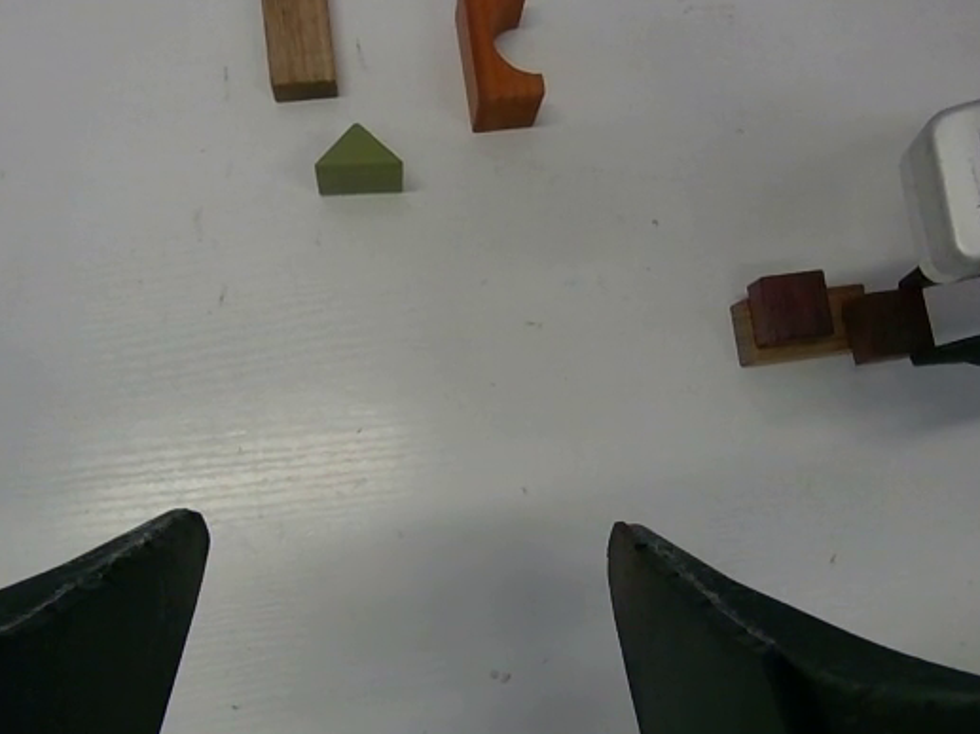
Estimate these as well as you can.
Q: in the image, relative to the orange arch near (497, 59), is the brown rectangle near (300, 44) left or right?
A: left
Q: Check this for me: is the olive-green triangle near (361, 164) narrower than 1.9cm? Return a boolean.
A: false
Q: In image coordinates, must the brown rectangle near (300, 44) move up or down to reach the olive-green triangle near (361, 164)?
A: down
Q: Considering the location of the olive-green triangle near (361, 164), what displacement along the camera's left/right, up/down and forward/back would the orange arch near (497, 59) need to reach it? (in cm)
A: 5.9cm left, 4.9cm down, 0.8cm back
